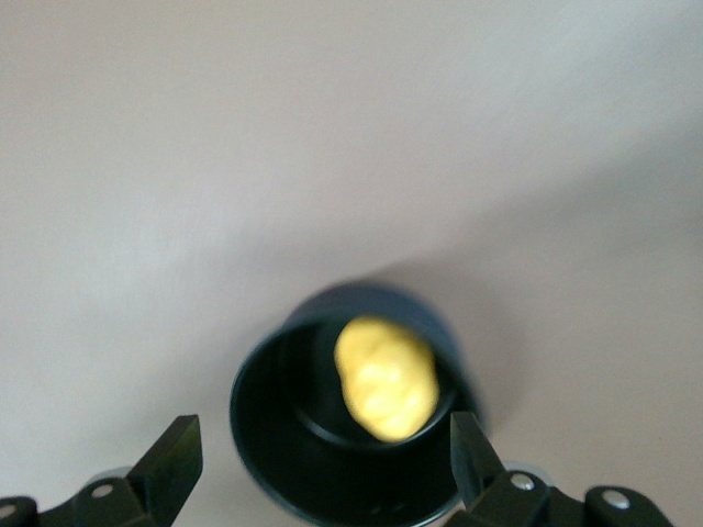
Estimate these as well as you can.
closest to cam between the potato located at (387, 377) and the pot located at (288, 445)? the potato
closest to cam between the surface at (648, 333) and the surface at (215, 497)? the surface at (648, 333)
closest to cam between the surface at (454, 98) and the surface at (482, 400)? the surface at (454, 98)
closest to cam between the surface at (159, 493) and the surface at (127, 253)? the surface at (159, 493)
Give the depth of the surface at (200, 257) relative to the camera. 36.1 centimetres
